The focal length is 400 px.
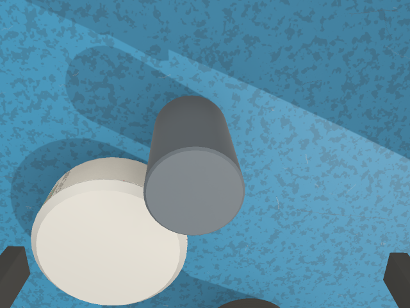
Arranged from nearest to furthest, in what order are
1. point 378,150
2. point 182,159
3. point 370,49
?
1. point 182,159
2. point 370,49
3. point 378,150

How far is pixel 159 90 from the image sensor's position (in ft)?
0.712

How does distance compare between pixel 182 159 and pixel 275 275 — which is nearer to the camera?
pixel 182 159

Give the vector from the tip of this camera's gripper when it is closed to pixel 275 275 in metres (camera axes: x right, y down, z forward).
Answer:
(0.048, 0.051, 0.154)

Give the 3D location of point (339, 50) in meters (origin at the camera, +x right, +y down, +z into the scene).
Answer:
(0.072, -0.055, 0.213)

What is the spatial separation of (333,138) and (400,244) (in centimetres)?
9.7

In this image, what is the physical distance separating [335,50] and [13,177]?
19.6 cm

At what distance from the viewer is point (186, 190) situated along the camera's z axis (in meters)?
0.160

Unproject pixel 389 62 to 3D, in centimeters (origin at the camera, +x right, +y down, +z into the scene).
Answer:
(10.1, -5.0, 21.8)

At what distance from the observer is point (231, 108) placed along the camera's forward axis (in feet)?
0.733

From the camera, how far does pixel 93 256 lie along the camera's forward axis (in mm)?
217

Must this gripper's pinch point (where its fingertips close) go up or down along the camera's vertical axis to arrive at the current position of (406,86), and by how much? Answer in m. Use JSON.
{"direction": "up", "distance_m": 0.071}

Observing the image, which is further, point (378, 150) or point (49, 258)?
point (378, 150)

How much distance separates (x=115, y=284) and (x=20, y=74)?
12.5cm

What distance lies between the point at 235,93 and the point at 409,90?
0.323ft

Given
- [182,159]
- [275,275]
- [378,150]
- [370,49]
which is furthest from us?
[275,275]

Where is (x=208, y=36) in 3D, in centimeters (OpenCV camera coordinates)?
(0.2, -6.1, 20.7)

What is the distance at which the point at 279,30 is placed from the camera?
0.680ft

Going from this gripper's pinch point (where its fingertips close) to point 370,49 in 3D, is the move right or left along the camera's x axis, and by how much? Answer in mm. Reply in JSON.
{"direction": "right", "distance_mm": 89}

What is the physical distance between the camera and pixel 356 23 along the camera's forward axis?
208mm

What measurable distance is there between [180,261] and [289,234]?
0.080 meters

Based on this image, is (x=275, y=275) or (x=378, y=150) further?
(x=275, y=275)

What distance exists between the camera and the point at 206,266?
269mm

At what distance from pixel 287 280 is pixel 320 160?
0.093 m

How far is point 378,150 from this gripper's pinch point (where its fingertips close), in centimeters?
16.1

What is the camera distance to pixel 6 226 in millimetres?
247

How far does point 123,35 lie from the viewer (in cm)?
20.4
